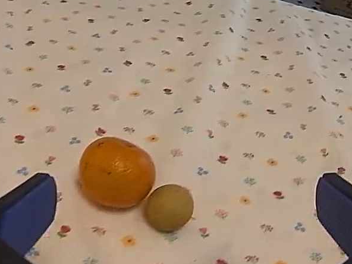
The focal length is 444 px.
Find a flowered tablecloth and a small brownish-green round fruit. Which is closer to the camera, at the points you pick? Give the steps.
Flowered tablecloth: pixel (164, 64), depth ≈ 38.8 cm
Small brownish-green round fruit: pixel (170, 208), depth ≈ 23.8 cm
Depths: 23.8 < 38.8
Closer: small brownish-green round fruit
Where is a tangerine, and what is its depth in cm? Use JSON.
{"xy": [117, 173], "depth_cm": 23.3}
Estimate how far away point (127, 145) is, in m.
0.249
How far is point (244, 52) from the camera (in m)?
0.438
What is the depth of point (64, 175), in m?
0.261
